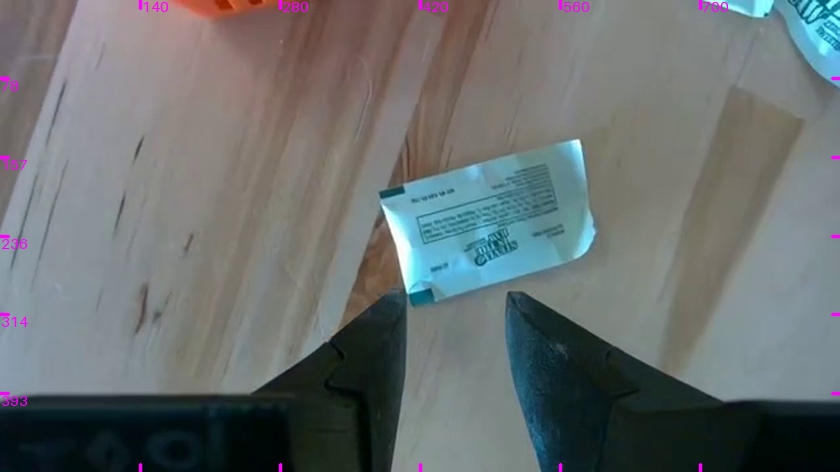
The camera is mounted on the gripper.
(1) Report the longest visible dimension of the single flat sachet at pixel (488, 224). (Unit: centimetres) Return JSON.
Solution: {"answer_cm": 6.0}
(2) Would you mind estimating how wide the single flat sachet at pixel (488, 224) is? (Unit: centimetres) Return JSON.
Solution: {"answer_cm": 3.5}
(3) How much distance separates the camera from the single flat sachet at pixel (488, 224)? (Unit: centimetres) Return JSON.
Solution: {"answer_cm": 12.2}
